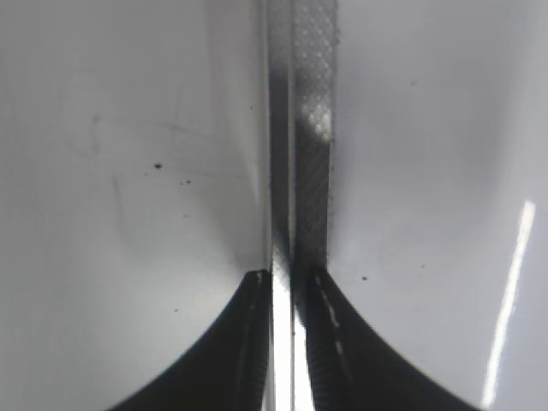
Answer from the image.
[request] Which sits in front relative to the camera, pixel (294,341) or pixel (309,85)? Answer in a sentence.
[reply] Measured from the camera, the closer of pixel (294,341) and pixel (309,85) is pixel (309,85).
[request] Please report the distance between the lens and pixel (59,373). Use cm. Answer in a sentence.
[reply] Judging by eye, pixel (59,373) is 13.6 cm from the camera.
[request] Which one is closer up, pixel (533,359) or pixel (339,378)? Answer in a sentence.
[reply] Comparing how far pixel (533,359) and pixel (339,378) are from the camera, the nearer is pixel (339,378).
[request] How much distance lies between pixel (517,314) and pixel (59,373), point to point? Use cm. Answer in a sentence.
[reply] A string stretched from pixel (517,314) to pixel (59,373) would measure 14.7 cm.
[request] For this image, determine the depth of pixel (347,192). Use cm. Answer in a sentence.
[reply] Judging by eye, pixel (347,192) is 11.4 cm from the camera.
